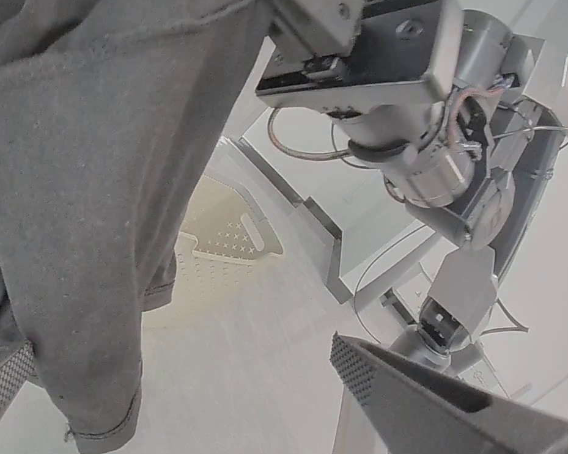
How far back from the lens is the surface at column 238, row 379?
The surface at column 238, row 379 sits about 0.865 meters away.
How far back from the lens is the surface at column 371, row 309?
The surface at column 371, row 309 sits about 2.203 meters away.
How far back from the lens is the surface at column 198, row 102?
The surface at column 198, row 102 sits about 0.097 meters away.
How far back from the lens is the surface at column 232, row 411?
The surface at column 232, row 411 sits about 0.774 meters away.
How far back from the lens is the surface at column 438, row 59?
The surface at column 438, row 59 sits about 0.105 meters away.
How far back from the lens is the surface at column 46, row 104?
The surface at column 46, row 104 sits about 0.060 meters away.
